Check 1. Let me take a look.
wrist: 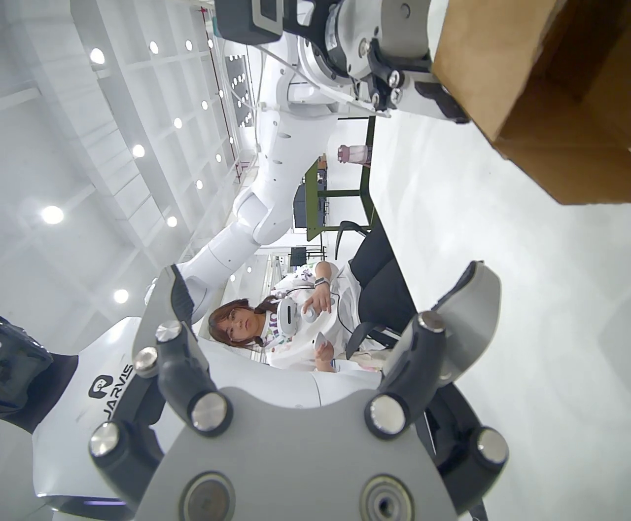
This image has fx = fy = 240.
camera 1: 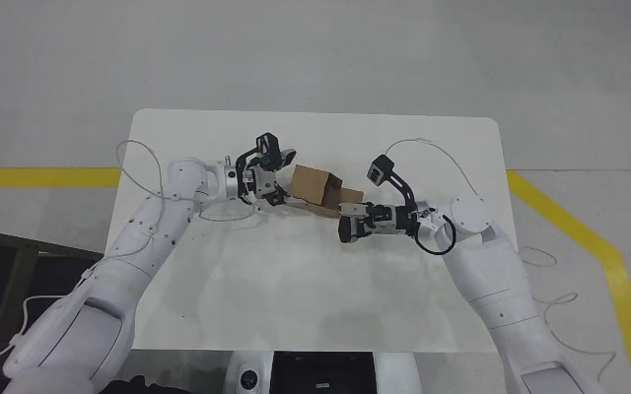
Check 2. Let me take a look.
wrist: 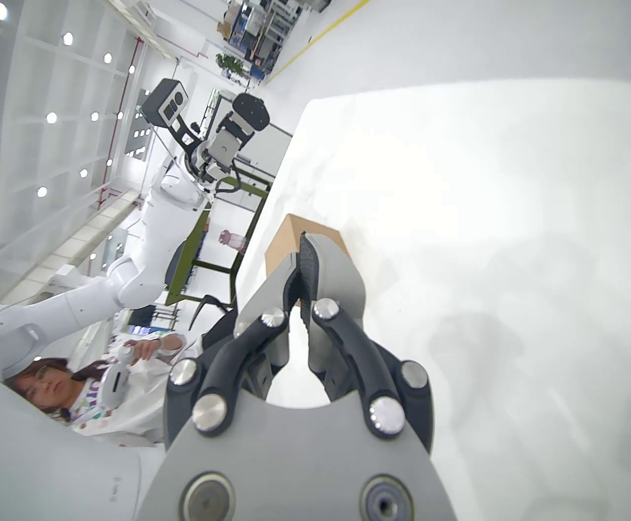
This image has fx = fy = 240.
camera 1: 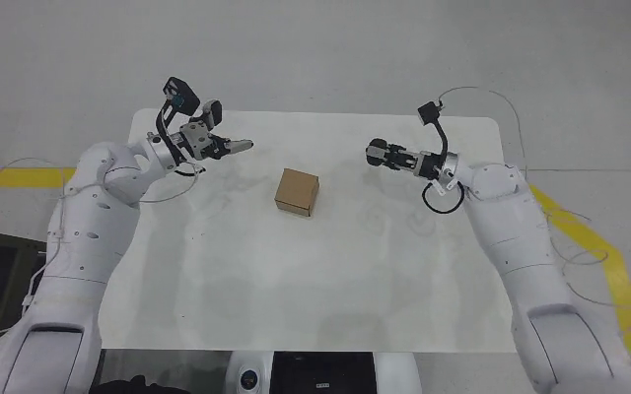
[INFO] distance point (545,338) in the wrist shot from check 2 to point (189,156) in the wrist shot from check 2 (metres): 0.5
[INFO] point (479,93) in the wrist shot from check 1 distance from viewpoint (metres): 0.1
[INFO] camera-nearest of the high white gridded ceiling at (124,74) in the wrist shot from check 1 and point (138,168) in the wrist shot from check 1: high white gridded ceiling at (124,74) in the wrist shot from check 1
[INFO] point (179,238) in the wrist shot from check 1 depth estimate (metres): 5.2
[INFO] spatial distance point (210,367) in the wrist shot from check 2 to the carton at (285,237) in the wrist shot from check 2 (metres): 0.2
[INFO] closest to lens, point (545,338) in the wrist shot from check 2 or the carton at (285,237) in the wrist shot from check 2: point (545,338) in the wrist shot from check 2
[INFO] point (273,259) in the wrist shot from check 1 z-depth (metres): 6.1
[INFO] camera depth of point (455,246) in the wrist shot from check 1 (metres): 0.3
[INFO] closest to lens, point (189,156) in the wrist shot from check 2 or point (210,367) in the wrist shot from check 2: point (210,367) in the wrist shot from check 2
